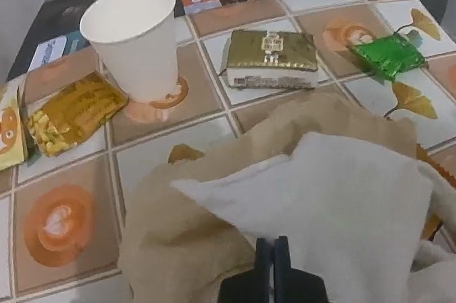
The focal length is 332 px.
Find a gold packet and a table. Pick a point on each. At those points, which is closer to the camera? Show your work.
Gold packet: at (270, 57), depth ≈ 25.6 cm
Table: at (62, 185), depth ≈ 22.4 cm
Compare the depths: 22.4 < 25.6
Closer to the camera: table
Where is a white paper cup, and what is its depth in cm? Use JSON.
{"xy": [133, 41], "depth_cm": 19.6}
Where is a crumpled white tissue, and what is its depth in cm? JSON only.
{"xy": [334, 201], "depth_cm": 14.8}
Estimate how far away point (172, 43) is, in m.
0.234
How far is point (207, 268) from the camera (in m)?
0.147
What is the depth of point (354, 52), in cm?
28.5
